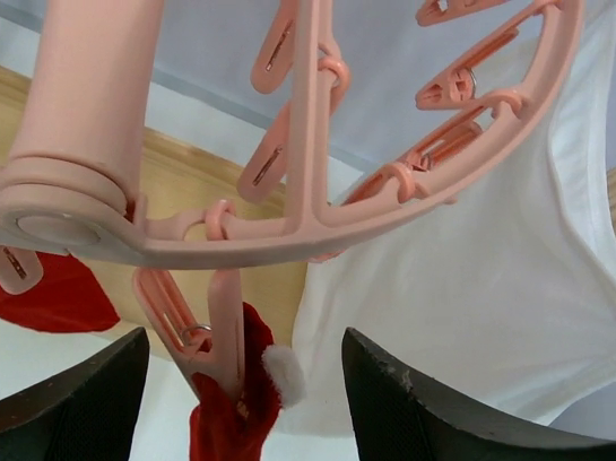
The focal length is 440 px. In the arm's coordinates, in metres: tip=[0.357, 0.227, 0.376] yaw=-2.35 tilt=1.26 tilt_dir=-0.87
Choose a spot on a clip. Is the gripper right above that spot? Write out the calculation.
Clip: pixel (220, 327)
Spot straight below the gripper: (154, 411)
Gap right in the image ≈ -0.016 m (measured in the arm's xy plane; from this camera angle, the point appears right of the landing spot)
Gap up in the image ≈ -0.008 m (measured in the arm's xy plane; from this camera angle, the point appears above the landing spot)
Image right, in the arm's axes = (cos(yaw), sin(yaw)) = (cos(-2.35), sin(-2.35)) = (-0.703, -0.711)
Image up, in the arm's axes = (-sin(yaw), cos(yaw)) = (0.711, -0.703)
Move = gap right * image right + gap up * image up = -0.016 * (-0.703, -0.711) + (-0.008) * (0.711, -0.703) = (0.006, 0.017) m
Goal = tip + move = (0.357, 0.227) + (0.006, 0.017) = (0.363, 0.244) m
Distance to move = sqrt(0.006^2 + 0.017^2) = 0.018 m
Lined up (within 0.02 m)? 0.018 < 0.02, so yes
